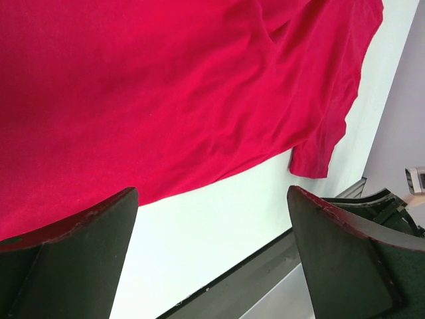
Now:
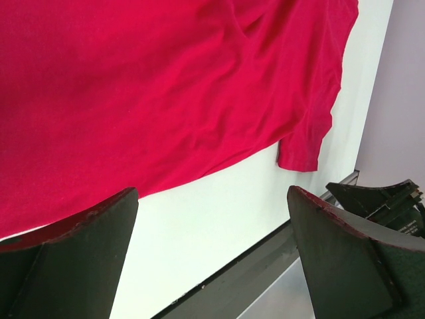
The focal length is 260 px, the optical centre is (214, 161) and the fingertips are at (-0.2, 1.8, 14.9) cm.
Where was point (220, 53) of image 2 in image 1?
[245, 57]
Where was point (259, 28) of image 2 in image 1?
[285, 33]
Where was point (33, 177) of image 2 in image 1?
[52, 178]
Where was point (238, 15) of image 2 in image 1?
[265, 19]
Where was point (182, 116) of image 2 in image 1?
[201, 120]
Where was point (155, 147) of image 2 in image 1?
[172, 151]
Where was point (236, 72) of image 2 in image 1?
[260, 77]
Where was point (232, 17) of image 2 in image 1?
[259, 21]
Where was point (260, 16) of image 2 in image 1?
[287, 21]
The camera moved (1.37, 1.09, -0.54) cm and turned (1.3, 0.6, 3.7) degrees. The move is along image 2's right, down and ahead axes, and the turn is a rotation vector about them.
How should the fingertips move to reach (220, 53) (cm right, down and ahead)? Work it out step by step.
Same point in image 1: (245, 57)
Lens distortion: small
Without the rotation = (245, 57) rotated by (-1.3, -0.6, -3.7) degrees = (235, 62)
Disparity in x = 235 - 220 = 15 px
Pixels from centre = 235 - 214 = 21 px
Depth = (focal length * move right - pixels from centre * move ahead) / disparity = (260 * 1.37 - 21 * (-0.54)) / 15 = (356.2 - (-11.34)) / 15 = 367.54 / 15 = 24.5 cm
Right of the camera = (x - centre x) * depth / focal length = (220 - 214) * 24.5 / 260 = 0.6 cm
Down from the camera = (y - centre y) * depth / focal length = (53 - 161) * 24.5 / 260 = -10.2 cm
From the fingertips = (right, down, depth) - fingertips = (0.6, -10.2, 24.5) - (-0.2, 1.8, 14.9) = (0.8, -12.0, 9.6) cm
Would closing now pinch that exact spot? no
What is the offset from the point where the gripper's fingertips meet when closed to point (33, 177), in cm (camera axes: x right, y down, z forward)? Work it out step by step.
Same point in image 1: (52, 178)
Lens distortion: small
Without the rotation = (52, 178) rotated by (-1.3, -0.6, -3.7) degrees = (49, 195)
Disparity in y = 195 - 177 = 18 px
Pixels from centre = 195 - 161 = 34 px
Depth = (focal length * move down - pixels from centre * move ahead) / disparity = (260 * 1.09 - 34 * (-0.54)) / 18 = (283.4 - (-18.36)) / 18 = 301.76 / 18 = 16.8 cm
Right of the camera ≈ -11.9 cm
Down from the camera ≈ 1.0 cm
From the fingertips = (right, down, depth) - fingertips = (-11.9, 1.0, 16.8) - (-0.2, 1.8, 14.9) = (-11.7, -0.8, 1.9) cm
Would closing now pinch that exact spot? no
